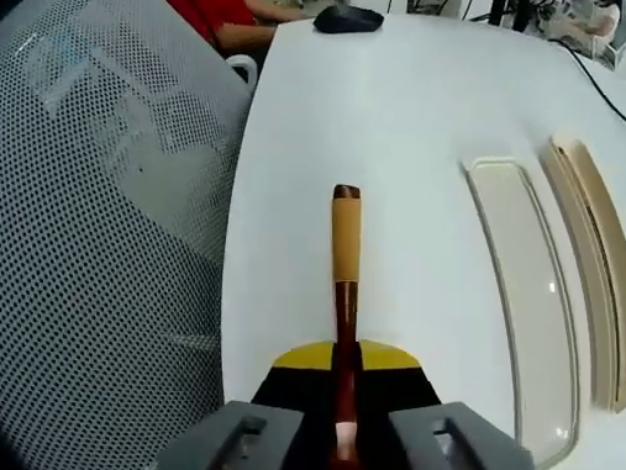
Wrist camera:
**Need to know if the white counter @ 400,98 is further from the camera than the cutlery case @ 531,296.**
yes

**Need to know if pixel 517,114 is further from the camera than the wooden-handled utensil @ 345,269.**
yes

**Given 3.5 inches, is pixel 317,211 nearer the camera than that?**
no

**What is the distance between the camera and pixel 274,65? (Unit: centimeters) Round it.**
26 centimeters

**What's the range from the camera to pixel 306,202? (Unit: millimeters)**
174 millimeters

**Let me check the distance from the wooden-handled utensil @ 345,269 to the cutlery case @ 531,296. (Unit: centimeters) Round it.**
12 centimeters

